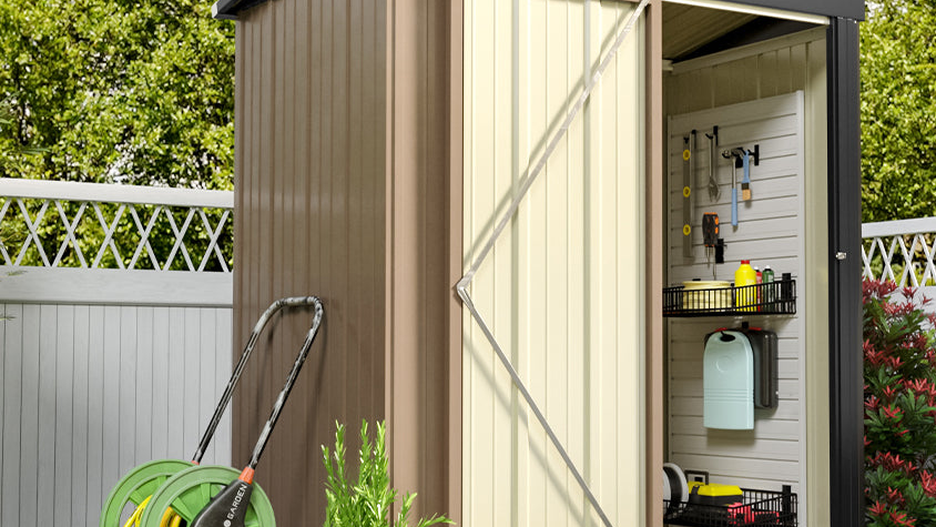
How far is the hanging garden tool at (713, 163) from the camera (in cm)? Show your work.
Edges: (712, 127), (714, 201)
Physical size across the view ≈ 36.4 cm
Apparent size = √((714 - 712)² + (201 - 127)²) = 74 px
Focal length ≈ 1400 px
Depth = focal length × physical size / apparent size = 1400 × 36.4 / 74 = 688.6 cm
